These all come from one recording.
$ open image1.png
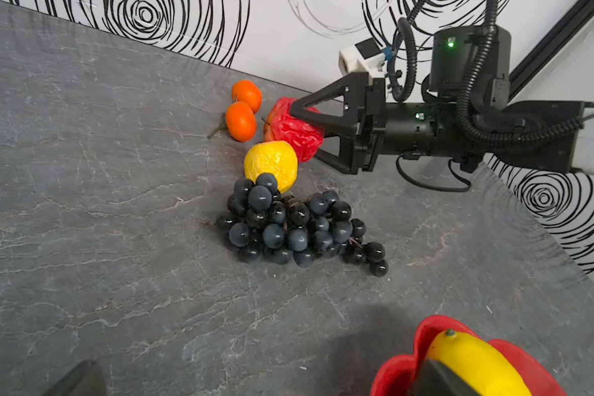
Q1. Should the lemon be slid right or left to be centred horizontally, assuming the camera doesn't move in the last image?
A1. left

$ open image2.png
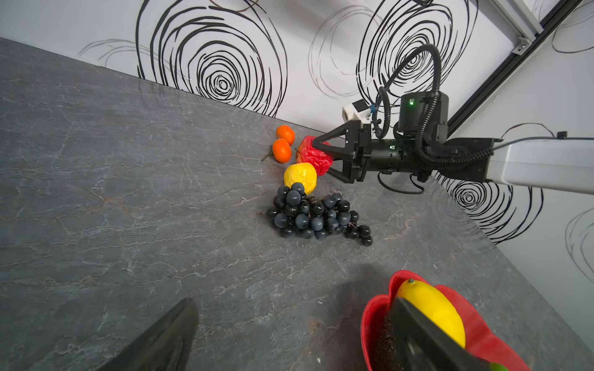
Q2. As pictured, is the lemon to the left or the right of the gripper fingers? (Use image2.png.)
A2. right

